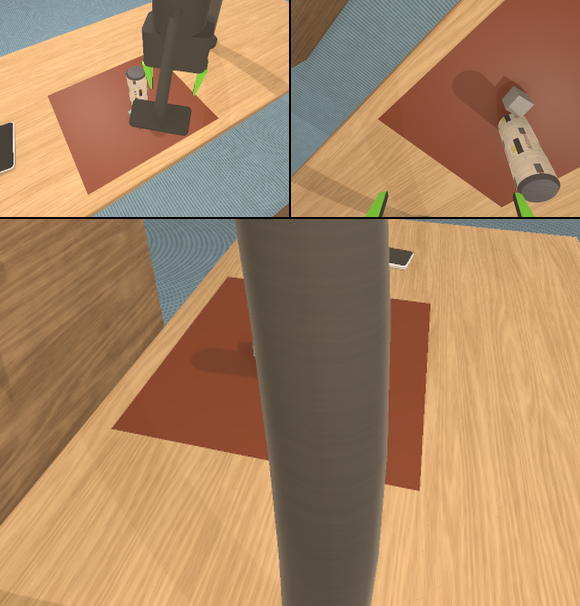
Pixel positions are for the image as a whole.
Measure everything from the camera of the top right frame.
the block at (517, 102) distance from fingertips = 0.220 m
left/right shift for the can at (527, 160) = right: 0.098 m
the can at (527, 160) camera range = 0.265 m
